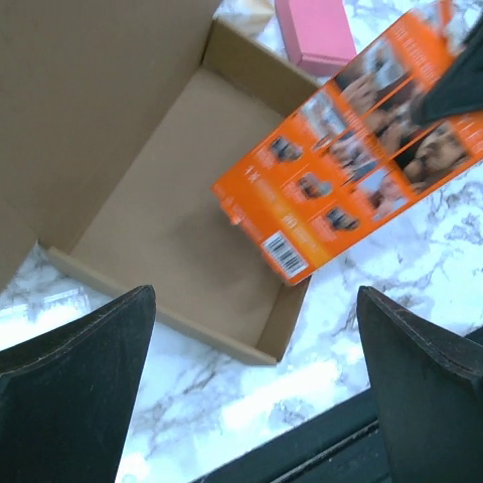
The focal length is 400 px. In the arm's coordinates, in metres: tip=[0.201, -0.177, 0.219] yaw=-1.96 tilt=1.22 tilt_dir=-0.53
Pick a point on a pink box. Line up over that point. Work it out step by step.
Pink box: pixel (316, 34)
Spot straight below the gripper: (173, 340)
Offset right in the image: about 0.131 m
Offset up in the image: about 0.347 m
Image right, in the arm's axes = (cos(yaw), sin(yaw)) = (cos(-1.96), sin(-1.96)) = (-0.379, -0.925)
Image up, in the arm's axes = (-sin(yaw), cos(yaw)) = (0.925, -0.379)
Move = offset right * image right + offset up * image up = 0.131 * (-0.379, -0.925) + 0.347 * (0.925, -0.379) = (0.271, -0.253) m
Target = tip + move = (0.201, -0.177) + (0.271, -0.253) = (0.472, -0.430) m
Length of the move = sqrt(0.271^2 + (-0.253)^2) = 0.371 m
Lined up before moving (within 0.02 m)? 0.371 >= 0.02, so no
